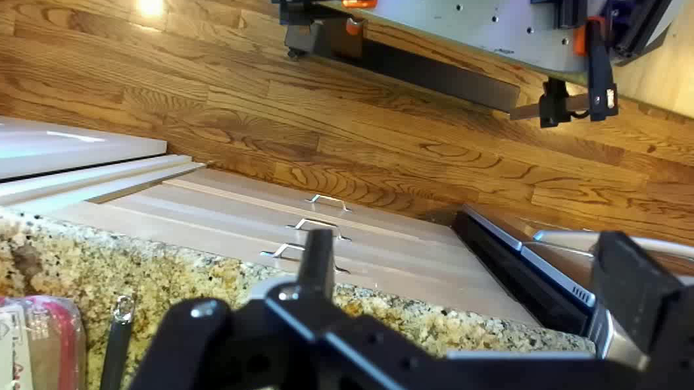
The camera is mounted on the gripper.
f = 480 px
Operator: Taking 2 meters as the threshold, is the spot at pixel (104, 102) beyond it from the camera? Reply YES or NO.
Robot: NO
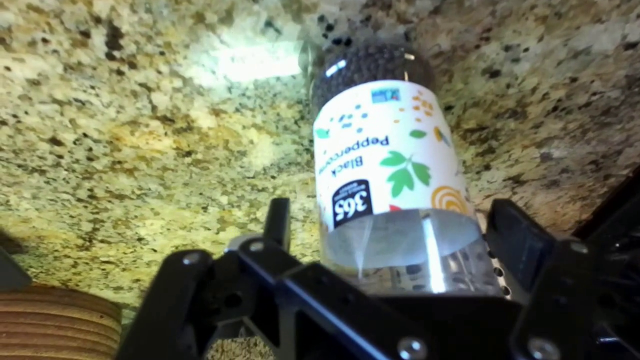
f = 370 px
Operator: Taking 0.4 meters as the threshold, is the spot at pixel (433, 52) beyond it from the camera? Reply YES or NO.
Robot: NO
